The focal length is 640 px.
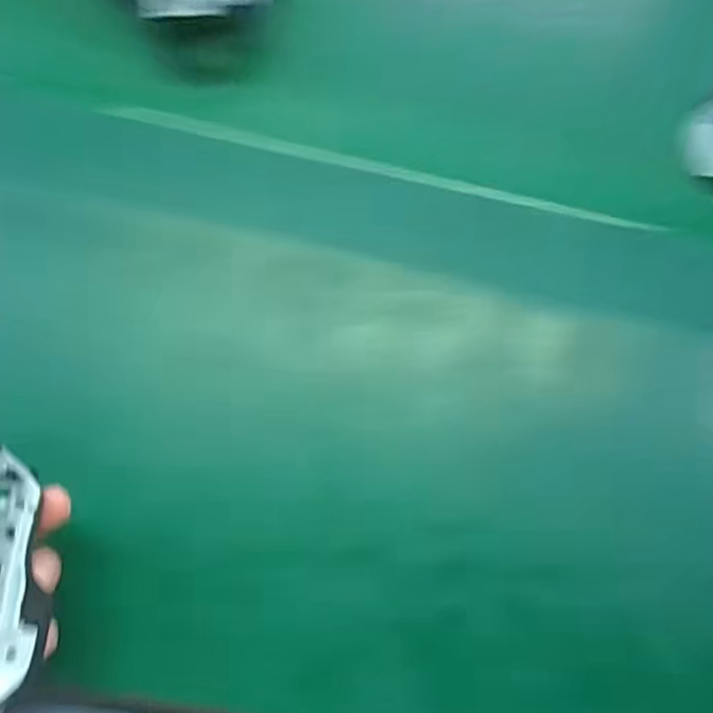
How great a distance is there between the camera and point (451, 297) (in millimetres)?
353

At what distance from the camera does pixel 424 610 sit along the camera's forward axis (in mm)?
318

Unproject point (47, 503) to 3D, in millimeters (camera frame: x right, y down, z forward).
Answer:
(-129, 63, 255)

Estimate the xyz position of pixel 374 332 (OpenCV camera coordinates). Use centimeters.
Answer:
(0.9, -0.9, 35.4)

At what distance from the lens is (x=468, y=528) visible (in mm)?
331

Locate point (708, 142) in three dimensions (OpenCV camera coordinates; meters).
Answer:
(0.200, -0.116, 0.401)

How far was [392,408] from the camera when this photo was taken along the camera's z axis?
351mm

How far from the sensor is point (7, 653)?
0.770ft

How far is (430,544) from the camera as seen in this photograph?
33.1 centimetres

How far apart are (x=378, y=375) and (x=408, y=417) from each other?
0.094 feet

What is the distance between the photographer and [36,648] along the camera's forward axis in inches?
9.45

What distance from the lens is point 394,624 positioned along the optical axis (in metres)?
0.319

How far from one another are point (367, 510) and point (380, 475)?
0.067 ft

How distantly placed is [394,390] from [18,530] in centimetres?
19.6

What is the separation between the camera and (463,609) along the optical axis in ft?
1.038

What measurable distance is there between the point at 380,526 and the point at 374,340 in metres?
0.101

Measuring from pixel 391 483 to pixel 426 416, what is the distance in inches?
1.62
